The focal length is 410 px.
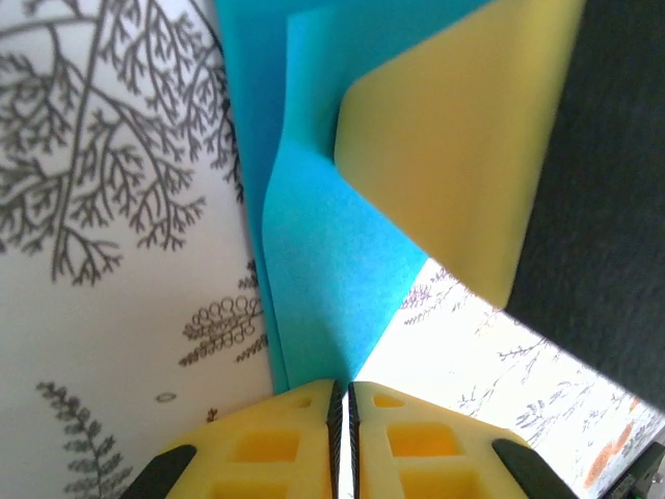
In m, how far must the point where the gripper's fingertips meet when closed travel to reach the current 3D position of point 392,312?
0.023

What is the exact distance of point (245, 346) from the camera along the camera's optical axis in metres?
0.076

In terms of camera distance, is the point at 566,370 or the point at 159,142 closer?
the point at 159,142

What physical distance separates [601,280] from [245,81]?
5.3 centimetres

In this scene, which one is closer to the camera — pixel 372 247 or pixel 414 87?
pixel 414 87

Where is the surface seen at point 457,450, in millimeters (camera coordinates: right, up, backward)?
(19, -31, -62)

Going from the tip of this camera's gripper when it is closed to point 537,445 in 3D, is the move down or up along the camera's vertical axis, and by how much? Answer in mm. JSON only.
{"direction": "down", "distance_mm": 61}

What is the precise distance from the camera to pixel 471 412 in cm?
14.0

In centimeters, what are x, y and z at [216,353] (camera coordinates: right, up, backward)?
(-2.2, -1.9, -7.3)

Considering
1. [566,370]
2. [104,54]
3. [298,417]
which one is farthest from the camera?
[566,370]

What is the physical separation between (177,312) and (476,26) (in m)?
0.058

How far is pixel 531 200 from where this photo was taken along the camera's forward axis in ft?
0.140

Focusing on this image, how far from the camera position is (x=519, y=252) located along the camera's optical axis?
0.044 m

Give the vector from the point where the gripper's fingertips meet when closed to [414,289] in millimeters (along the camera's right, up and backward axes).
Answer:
(17, 25, -7)

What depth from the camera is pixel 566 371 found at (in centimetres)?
18.6

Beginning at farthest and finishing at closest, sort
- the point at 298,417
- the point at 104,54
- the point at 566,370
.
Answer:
the point at 566,370 → the point at 298,417 → the point at 104,54

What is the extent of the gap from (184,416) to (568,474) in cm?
26.9

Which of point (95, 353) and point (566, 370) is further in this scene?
point (566, 370)

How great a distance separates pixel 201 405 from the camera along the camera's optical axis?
74mm

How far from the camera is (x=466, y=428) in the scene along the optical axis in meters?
0.067

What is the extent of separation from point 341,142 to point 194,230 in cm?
2.8

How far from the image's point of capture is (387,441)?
0.065 meters

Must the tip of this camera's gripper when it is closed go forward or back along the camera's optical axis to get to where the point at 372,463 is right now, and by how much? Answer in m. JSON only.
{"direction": "back", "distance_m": 0.035}

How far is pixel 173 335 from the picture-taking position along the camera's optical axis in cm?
6.7

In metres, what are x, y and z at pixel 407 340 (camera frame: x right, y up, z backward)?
(0.019, -0.023, -0.105)

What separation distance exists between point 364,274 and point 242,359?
31 mm

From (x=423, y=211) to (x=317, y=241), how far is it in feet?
0.095
